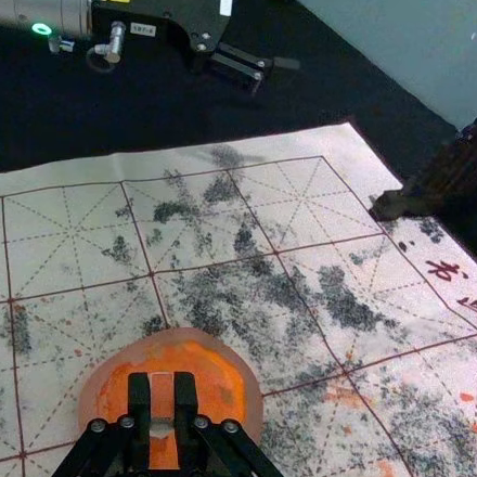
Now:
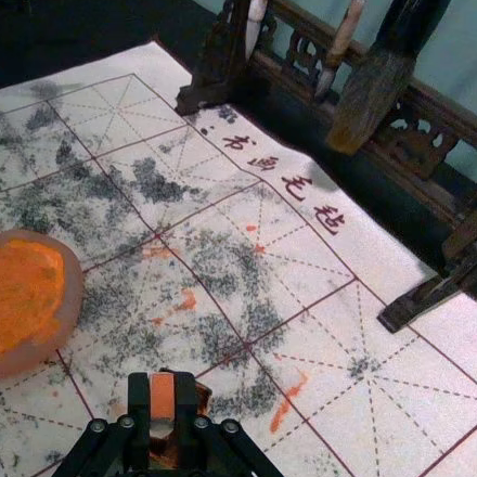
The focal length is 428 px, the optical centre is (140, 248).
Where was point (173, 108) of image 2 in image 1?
[368, 210]
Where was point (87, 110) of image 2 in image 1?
[270, 190]
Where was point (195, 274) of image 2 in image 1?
[395, 443]
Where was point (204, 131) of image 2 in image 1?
[403, 246]
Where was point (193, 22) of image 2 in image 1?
[392, 105]
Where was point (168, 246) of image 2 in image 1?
[358, 391]
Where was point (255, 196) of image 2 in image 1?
[472, 354]
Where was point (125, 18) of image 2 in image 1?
[315, 88]
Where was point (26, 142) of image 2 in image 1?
[203, 216]
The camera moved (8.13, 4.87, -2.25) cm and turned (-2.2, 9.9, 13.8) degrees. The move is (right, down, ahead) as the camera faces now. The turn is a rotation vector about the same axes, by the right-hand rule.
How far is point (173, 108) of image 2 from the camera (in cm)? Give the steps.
Match in image 1: (368, 210)
Lens distortion: small
Corrected for the turn = (368, 210) rotated by (2.2, -9.9, -13.8) degrees = (266, 155)
Parallax in x = 266 - 173 = 93 px
Pixels from centre = 266 - 140 = 126 px
Depth = (focal length × move right - pixels from centre × move ahead) / parallax = (428 × 8.13 - 126 × (-2.25)) / 93 = (3479.64 - (-283.5)) / 93 = 3763.14 / 93 = 40.5 cm
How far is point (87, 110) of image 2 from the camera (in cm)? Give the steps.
Match in image 1: (270, 190)
Lens distortion: small
Corrected for the turn = (270, 190) rotated by (2.2, -9.9, -13.8) degrees = (175, 156)
Parallax in x = 175 - 87 = 88 px
Pixels from centre = 175 - 140 = 35 px
Depth = (focal length × move right - pixels from centre × move ahead) / parallax = (428 × 8.13 - 35 × (-2.25)) / 88 = (3479.64 - (-78.75)) / 88 = 3558.39 / 88 = 40.4 cm
